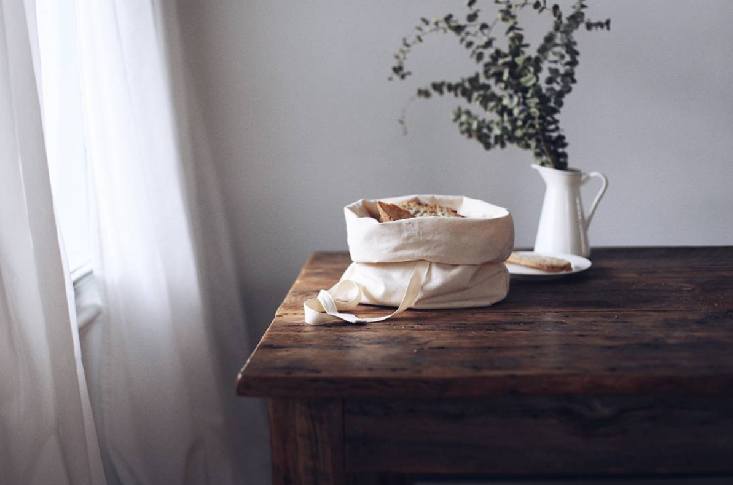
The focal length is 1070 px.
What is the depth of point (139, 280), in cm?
175.1
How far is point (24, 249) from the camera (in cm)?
136.7
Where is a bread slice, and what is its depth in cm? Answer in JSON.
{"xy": [541, 262], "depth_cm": 175.5}
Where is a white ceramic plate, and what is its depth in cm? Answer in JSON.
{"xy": [547, 275], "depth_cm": 172.8}
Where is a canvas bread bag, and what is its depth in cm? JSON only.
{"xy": [419, 260], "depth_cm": 156.0}
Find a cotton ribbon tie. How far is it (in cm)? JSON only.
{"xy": [356, 298], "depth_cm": 157.1}
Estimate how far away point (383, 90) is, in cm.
213.9
